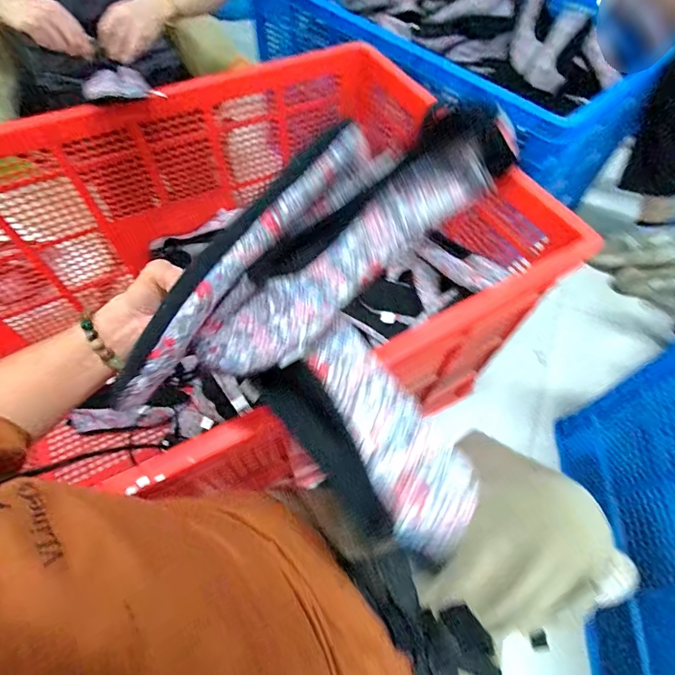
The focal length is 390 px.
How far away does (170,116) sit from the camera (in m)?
0.709

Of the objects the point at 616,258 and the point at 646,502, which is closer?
the point at 646,502

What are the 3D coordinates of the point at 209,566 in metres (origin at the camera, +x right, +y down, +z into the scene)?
(-0.085, 0.152, 0.259)

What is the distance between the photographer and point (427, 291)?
79.2cm

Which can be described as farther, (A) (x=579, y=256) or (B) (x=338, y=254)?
(A) (x=579, y=256)

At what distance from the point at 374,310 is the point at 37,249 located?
2.326 ft

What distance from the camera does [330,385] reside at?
0.950 feet

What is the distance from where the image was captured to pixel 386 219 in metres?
0.251

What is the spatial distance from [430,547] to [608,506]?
0.718m

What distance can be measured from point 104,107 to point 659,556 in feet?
3.833

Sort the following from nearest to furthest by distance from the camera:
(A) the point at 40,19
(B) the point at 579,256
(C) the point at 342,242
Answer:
(C) the point at 342,242
(B) the point at 579,256
(A) the point at 40,19

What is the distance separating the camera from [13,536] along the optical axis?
18.4 cm

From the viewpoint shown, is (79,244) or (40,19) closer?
(40,19)

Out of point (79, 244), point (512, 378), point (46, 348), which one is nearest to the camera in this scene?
point (46, 348)

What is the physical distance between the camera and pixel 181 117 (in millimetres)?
725

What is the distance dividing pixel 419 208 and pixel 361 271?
5.4cm

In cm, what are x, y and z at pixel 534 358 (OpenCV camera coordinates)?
(52.4, 5.6, 103.8)

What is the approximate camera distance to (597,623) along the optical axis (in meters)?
0.749

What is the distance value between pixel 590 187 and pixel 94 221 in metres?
1.380

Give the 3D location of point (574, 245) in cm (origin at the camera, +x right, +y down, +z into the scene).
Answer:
(32.7, -12.7, 53.8)

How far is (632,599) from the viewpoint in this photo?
25.56 inches

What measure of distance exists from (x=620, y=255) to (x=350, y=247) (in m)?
1.303

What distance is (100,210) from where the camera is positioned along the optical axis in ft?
2.684
